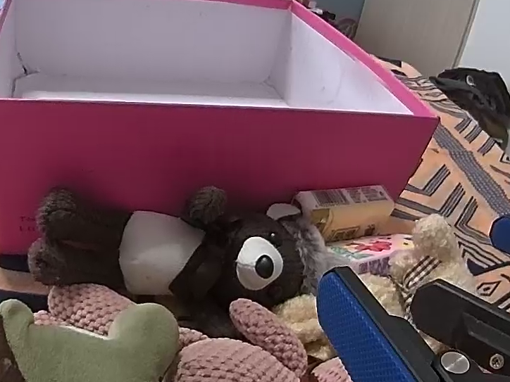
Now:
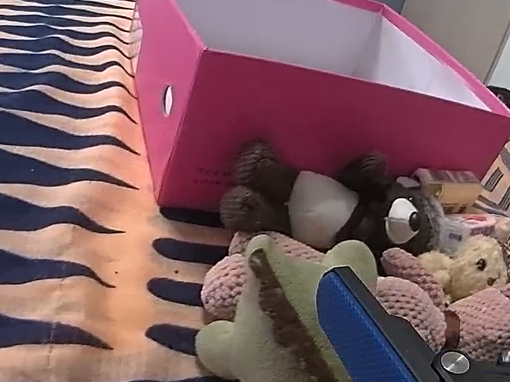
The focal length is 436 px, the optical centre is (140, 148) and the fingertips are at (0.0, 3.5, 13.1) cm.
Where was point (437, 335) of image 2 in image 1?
out of view
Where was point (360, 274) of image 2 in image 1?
[132, 348]
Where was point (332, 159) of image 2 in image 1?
[181, 194]
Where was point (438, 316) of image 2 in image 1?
out of view
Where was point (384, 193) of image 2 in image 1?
[226, 234]
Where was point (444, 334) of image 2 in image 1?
out of view
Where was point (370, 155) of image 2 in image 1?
[201, 193]
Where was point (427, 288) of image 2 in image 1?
[277, 350]
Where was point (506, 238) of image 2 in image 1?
[402, 277]
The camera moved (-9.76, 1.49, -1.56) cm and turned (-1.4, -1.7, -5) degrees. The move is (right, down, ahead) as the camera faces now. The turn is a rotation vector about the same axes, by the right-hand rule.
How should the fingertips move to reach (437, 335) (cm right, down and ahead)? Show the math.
Same point in image 1: out of view, so can't triangulate
Depth by eye ≈ 16.8 cm
Right of the camera ≈ 15.1 cm
Down from the camera ≈ 9.5 cm
From the fingertips = (right, down, depth) - fingertips = (15.1, 9.5, 16.8) - (0.0, 3.5, 13.1) = (15.1, 6.0, 3.7) cm
Between the fingers? no
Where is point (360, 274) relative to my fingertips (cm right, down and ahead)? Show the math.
Same point in image 1: (132, 348)
Lens distortion: too large to triangulate
Depth by eye ≈ 14.8 cm
Right of the camera ≈ 8.5 cm
Down from the camera ≈ 4.9 cm
From the fingertips = (right, down, depth) - fingertips = (8.5, 4.9, 14.8) - (0.0, 3.5, 13.1) = (8.5, 1.4, 1.7) cm
Between the fingers? no
